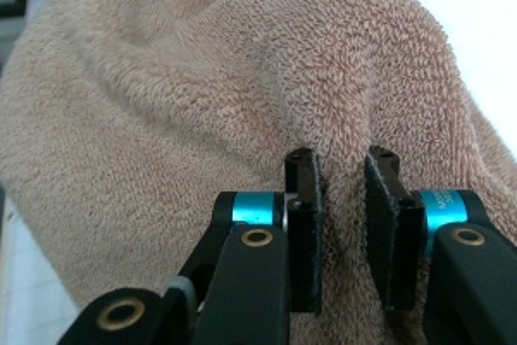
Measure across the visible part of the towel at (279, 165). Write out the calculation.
Real size ≈ 15.8 cm
Endpoints: (77, 301), (450, 52)
Size in the image = √((450 − 77)² + (301 − 52)²) = 448 px
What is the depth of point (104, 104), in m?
0.161
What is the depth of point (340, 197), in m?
0.107
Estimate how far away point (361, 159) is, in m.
0.108
